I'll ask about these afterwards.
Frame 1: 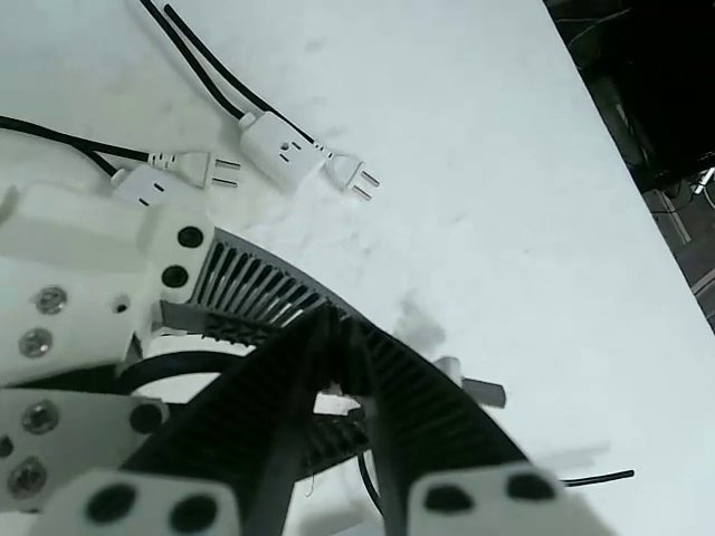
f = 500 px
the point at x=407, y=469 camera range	8.1 cm
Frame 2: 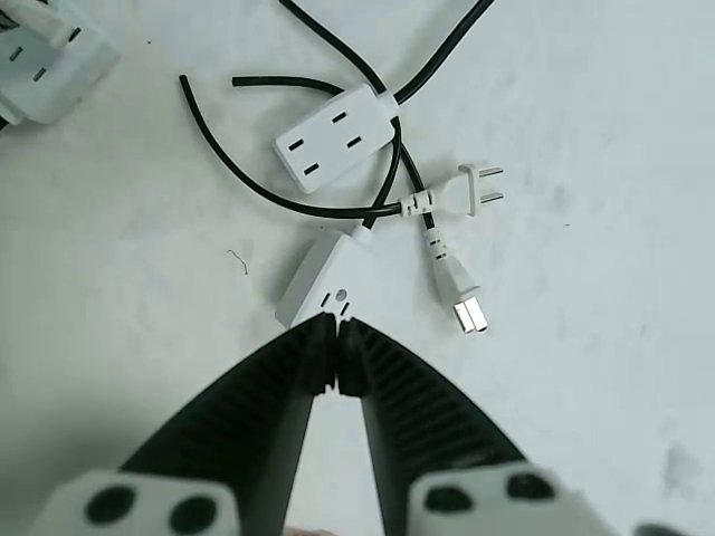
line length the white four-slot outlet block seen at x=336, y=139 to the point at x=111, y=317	13.3 cm
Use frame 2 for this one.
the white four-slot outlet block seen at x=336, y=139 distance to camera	21.3 cm
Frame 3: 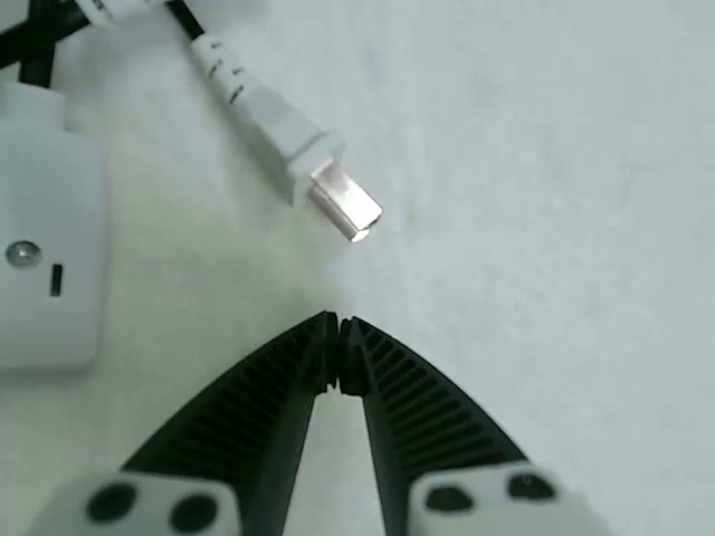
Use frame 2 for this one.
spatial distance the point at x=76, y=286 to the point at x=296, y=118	12.7 cm
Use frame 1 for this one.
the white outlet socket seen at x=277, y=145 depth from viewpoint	28.6 cm
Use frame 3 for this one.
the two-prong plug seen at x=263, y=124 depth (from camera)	9.8 cm
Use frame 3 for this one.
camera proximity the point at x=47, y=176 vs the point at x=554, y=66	the point at x=47, y=176
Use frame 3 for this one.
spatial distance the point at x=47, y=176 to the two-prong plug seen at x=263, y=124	4.1 cm
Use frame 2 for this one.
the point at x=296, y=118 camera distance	23.1 cm
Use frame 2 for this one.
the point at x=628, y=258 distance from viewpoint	25.2 cm
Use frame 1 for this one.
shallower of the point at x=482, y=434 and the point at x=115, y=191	the point at x=482, y=434
